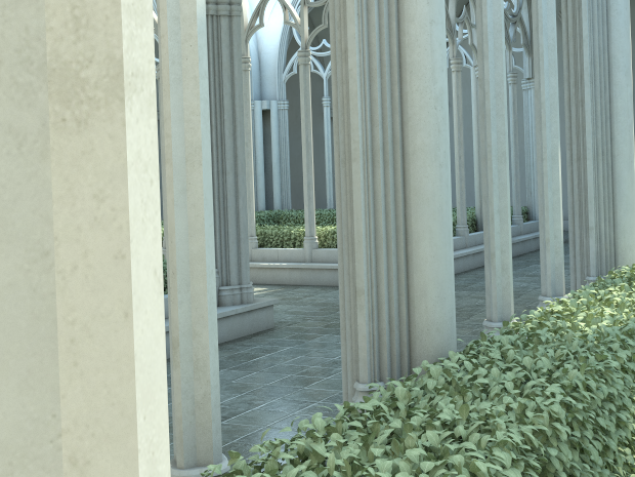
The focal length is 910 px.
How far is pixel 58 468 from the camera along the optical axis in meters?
0.69

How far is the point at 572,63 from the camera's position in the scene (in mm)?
8704

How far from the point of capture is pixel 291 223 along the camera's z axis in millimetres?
25017

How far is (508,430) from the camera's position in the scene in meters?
3.44

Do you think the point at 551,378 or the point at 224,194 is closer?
the point at 551,378

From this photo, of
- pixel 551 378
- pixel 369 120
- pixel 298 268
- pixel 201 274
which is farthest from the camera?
pixel 298 268

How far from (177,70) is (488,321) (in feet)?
11.9

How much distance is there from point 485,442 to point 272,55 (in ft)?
79.1

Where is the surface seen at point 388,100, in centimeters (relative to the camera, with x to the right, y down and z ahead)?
(36, -71, 462)

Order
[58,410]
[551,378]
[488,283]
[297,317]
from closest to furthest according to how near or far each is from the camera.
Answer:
[58,410], [551,378], [488,283], [297,317]

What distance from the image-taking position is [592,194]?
8.51 m

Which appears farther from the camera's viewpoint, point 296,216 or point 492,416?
point 296,216

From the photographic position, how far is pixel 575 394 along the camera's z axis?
4024 mm

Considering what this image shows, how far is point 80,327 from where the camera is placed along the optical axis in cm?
68

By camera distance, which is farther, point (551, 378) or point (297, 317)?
point (297, 317)

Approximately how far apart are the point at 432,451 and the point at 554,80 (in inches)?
177

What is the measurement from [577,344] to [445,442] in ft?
4.94

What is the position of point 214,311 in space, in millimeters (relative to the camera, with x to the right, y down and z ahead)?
(-382, 270, 3471)

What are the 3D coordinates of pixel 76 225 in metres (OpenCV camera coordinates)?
(-0.17, -0.01, 0.68)

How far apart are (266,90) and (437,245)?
73.7ft

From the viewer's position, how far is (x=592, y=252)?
8563 millimetres

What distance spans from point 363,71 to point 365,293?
1.13 metres

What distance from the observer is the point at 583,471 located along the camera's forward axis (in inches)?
160
